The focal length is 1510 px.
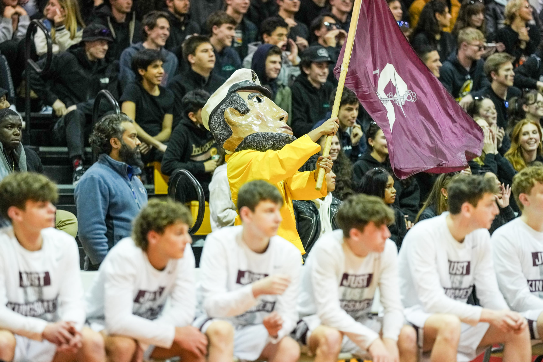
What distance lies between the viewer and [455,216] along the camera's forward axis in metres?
7.66

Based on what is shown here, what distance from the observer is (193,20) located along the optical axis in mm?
16141

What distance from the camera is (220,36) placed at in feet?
48.3

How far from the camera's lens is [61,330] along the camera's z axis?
6.43m

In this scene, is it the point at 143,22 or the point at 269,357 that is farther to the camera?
the point at 143,22

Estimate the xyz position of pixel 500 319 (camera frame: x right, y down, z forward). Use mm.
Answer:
(1116, 674, 7359)

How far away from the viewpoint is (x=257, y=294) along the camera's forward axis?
22.2 ft

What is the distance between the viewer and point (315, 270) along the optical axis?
7.18 metres

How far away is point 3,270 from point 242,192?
124 centimetres

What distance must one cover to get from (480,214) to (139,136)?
571 centimetres

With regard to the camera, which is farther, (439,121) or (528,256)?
(439,121)

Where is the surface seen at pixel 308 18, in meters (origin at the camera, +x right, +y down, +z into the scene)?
(0.45, -1.95, 18.09)

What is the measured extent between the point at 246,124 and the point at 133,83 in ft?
12.4

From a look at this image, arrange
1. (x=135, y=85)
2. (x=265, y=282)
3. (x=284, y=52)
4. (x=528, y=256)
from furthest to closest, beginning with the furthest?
(x=284, y=52) → (x=135, y=85) → (x=528, y=256) → (x=265, y=282)

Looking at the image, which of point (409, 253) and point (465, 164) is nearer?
point (409, 253)

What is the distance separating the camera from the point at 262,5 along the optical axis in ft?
56.9

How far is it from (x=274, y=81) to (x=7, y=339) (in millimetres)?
8204

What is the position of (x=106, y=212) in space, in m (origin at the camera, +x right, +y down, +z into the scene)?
(-1.01, 0.19, 9.20)

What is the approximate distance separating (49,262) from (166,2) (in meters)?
9.66

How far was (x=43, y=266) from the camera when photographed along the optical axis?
22.0 feet

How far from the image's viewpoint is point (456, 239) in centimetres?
771

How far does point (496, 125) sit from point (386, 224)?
26.6ft

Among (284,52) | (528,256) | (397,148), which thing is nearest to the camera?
(528,256)
